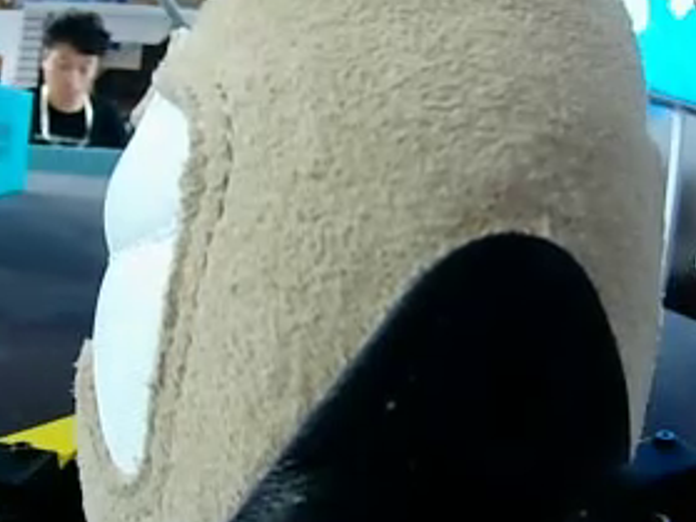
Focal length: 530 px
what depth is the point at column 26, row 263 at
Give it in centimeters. 30.8 centimeters
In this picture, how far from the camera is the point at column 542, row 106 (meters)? 0.060 meters
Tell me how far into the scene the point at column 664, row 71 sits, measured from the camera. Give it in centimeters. 149.2 centimeters
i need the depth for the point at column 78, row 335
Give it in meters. 0.218 meters
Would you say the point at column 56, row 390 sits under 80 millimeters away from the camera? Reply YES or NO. NO
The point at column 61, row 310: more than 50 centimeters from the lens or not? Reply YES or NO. NO
